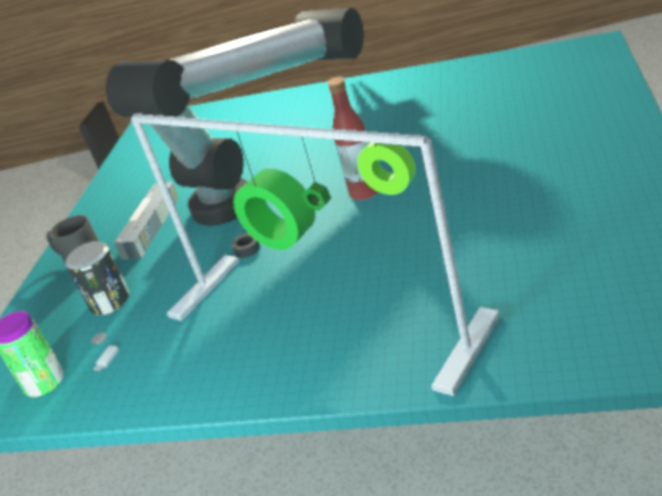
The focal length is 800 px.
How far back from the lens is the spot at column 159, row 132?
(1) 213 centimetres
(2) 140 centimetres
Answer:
2
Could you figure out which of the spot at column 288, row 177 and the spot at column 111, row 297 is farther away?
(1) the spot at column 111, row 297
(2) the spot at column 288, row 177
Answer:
1
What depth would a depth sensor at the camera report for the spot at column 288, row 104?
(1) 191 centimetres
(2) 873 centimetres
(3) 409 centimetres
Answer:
1
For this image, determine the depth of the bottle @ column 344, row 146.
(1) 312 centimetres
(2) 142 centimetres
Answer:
2
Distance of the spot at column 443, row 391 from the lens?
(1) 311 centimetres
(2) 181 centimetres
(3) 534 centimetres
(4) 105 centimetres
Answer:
4
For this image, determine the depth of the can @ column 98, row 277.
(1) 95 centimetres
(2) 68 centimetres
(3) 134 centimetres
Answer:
3
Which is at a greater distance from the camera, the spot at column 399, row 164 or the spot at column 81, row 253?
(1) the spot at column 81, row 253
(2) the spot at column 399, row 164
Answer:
1
